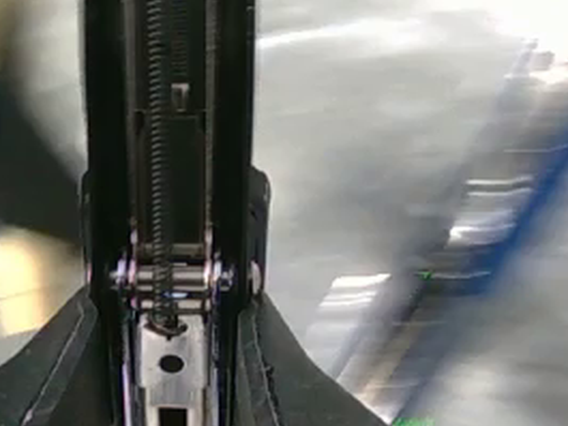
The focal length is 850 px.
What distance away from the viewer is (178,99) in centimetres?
11.7

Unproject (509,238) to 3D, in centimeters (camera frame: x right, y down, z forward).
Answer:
(8.6, 1.0, 33.5)

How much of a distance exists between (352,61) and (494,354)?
13.6 cm

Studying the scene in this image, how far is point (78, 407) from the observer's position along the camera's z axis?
0.346 feet

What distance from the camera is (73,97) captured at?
0.45 metres

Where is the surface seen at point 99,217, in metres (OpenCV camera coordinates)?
(-0.027, 0.001, 0.122)

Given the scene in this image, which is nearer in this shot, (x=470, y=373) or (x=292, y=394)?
(x=292, y=394)

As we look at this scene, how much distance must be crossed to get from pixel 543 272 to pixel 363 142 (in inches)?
3.59

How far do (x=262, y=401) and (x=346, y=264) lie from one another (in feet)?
0.92

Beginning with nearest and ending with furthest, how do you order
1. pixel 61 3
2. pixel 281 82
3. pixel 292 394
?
pixel 292 394
pixel 281 82
pixel 61 3

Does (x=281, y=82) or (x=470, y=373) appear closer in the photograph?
(x=470, y=373)

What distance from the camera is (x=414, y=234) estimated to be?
35.5cm

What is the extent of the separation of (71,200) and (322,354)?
0.17m

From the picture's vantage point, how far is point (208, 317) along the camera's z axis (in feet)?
0.42

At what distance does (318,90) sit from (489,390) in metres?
0.14

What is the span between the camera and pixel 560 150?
0.33 metres

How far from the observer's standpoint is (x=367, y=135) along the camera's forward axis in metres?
0.37

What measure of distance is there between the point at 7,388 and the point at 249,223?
47 millimetres

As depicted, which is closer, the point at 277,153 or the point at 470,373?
the point at 470,373

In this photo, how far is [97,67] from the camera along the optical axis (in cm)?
11.4

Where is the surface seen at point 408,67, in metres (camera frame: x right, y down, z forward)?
(0.051, -0.061, 0.358)

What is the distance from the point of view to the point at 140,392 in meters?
0.13

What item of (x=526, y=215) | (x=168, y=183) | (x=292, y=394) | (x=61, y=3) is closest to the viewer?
(x=292, y=394)
